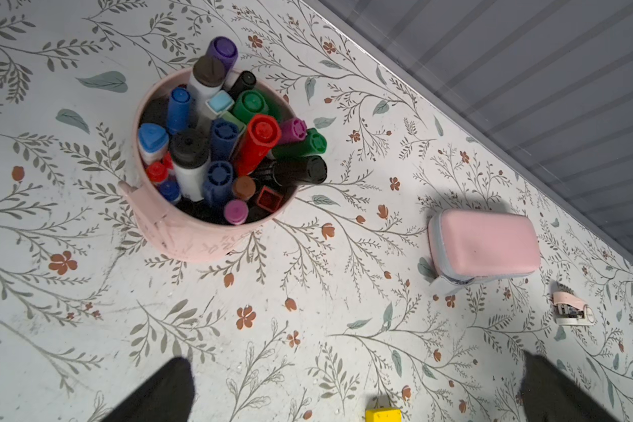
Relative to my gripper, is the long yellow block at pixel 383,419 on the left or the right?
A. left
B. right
B.
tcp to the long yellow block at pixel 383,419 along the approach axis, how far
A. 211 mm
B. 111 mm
B.
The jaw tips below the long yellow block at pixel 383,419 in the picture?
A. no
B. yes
A.
